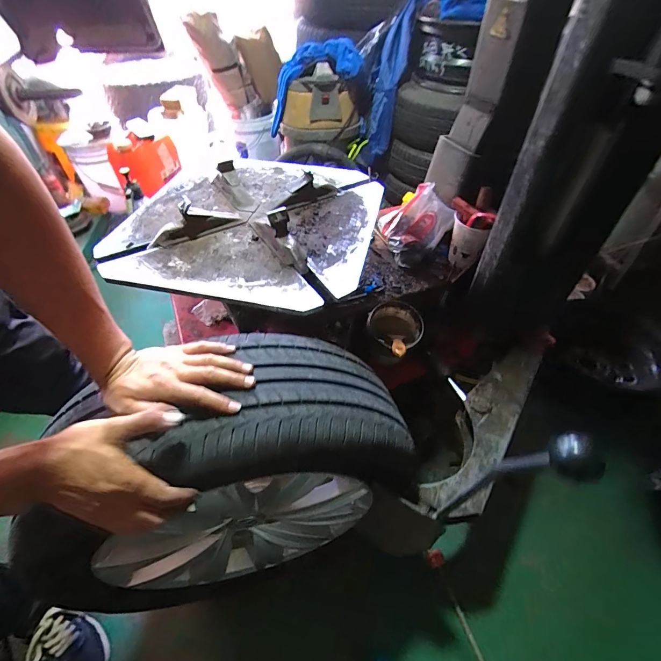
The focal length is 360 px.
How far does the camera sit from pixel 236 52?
169.6cm

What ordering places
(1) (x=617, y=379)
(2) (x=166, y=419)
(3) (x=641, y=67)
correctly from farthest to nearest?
(1) (x=617, y=379) > (3) (x=641, y=67) > (2) (x=166, y=419)

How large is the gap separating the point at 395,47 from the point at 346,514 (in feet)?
5.079

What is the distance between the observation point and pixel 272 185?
874mm

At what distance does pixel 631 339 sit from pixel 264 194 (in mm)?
1180

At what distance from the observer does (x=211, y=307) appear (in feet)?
2.669

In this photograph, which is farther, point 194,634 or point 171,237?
point 194,634

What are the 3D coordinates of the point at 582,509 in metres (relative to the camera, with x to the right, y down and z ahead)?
(0.612, 0.435, 0.867)

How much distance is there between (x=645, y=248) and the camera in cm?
115.9

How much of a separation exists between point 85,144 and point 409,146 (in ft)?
5.136

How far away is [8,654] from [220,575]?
0.445m

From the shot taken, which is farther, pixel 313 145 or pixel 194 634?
pixel 313 145

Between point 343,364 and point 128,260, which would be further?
point 128,260

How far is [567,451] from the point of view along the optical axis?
29.6 centimetres

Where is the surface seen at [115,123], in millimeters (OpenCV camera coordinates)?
(-1330, -1277, 2209)

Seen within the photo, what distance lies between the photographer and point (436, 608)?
2.612 ft

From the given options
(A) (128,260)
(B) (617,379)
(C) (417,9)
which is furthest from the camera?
(C) (417,9)

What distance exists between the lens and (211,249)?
699 millimetres

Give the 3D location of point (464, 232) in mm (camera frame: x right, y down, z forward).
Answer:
(321, -235, 855)

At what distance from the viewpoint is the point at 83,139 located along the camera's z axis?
1.738 meters

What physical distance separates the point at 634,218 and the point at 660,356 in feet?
1.519

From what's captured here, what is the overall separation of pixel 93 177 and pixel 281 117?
106.5 cm

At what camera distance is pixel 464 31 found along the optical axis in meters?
1.067
